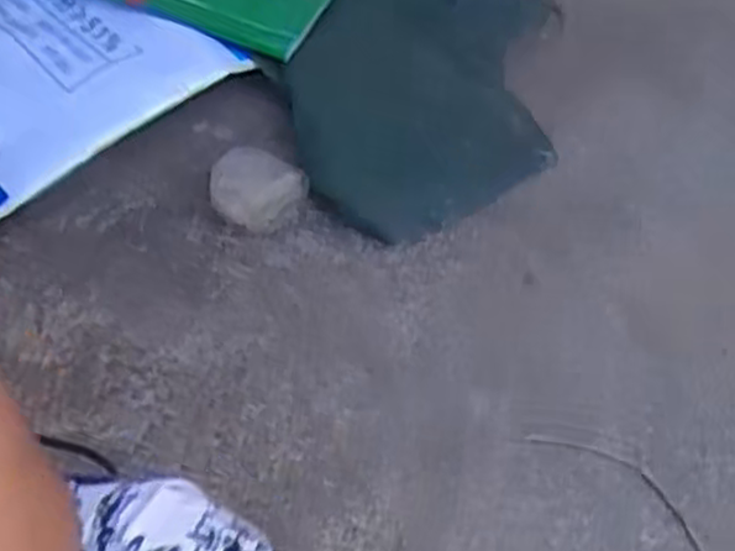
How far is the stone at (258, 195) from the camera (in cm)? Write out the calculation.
Edge pixels: (208, 190), (308, 190)
Actual size ≈ 10.9 cm
Size in pixels = 308 − 208 = 100 px
Focal length ≈ 890 px
Depth = focal length × actual size / size in pixels = 890 × 10.9 / 100 = 97.0 cm
